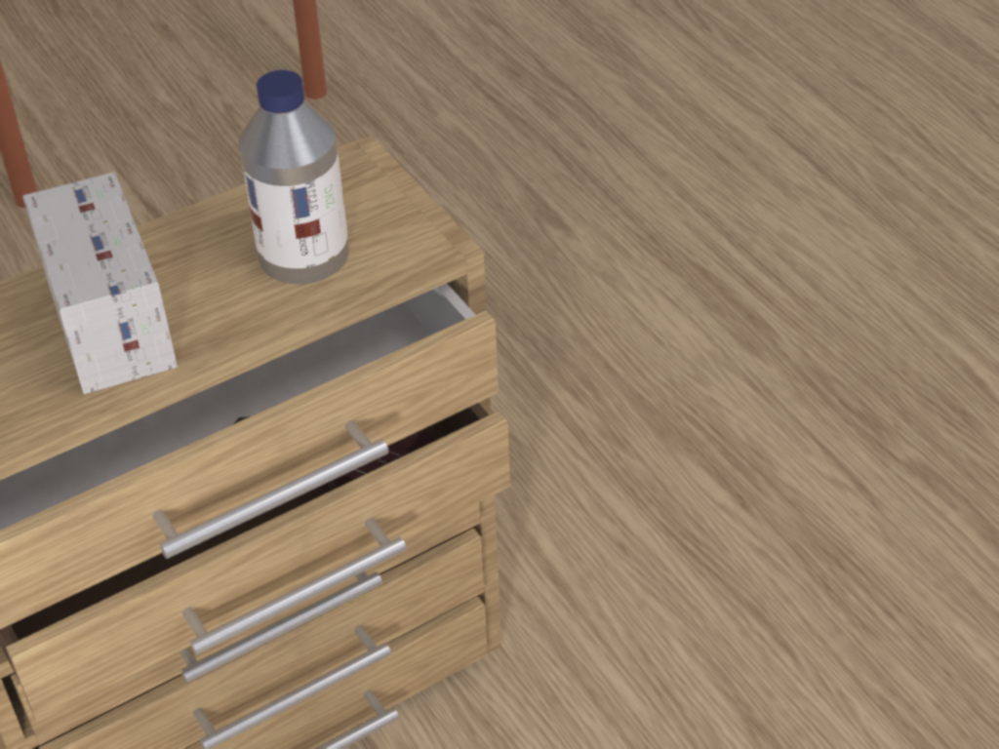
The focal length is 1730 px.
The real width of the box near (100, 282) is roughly 64 millimeters.
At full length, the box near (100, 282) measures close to 142 millimeters.
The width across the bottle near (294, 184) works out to 62 millimeters.
